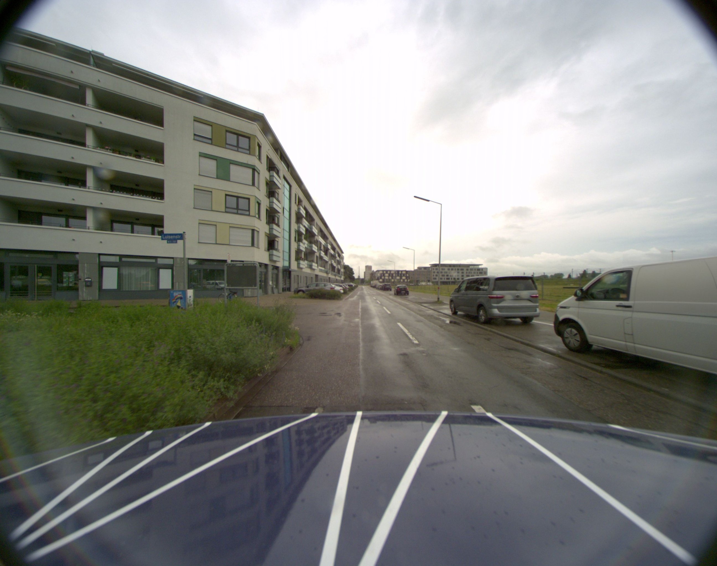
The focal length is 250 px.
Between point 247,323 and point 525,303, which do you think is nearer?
point 247,323

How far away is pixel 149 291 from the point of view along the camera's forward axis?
1921cm

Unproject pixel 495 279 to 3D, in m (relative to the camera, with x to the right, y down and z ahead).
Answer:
(5.02, -0.24, 9.34)

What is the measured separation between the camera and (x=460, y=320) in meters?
11.5

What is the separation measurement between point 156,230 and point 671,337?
94.7ft

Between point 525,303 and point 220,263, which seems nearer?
point 525,303

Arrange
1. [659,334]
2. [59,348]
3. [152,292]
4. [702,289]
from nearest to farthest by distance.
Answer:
[59,348] → [702,289] → [659,334] → [152,292]

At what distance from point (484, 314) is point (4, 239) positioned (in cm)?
2727

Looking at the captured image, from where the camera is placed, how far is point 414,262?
50.7 m

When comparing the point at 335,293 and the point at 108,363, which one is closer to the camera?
the point at 108,363

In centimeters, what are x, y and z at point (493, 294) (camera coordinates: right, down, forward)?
(486, 31, 916)

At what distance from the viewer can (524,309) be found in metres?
9.05

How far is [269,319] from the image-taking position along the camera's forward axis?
600 cm

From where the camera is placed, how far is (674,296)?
387 cm

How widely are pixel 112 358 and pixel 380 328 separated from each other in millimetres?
7189

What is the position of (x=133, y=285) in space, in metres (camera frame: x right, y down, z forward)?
(-16.96, 0.01, 18.85)

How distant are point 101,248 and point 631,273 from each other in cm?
2653

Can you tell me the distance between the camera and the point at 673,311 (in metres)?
3.88

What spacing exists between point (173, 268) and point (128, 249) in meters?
2.97

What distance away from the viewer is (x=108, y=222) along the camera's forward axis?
19.7m

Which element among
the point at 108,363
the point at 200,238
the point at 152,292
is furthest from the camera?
the point at 200,238

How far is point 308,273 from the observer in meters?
45.7

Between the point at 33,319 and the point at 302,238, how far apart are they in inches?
1347
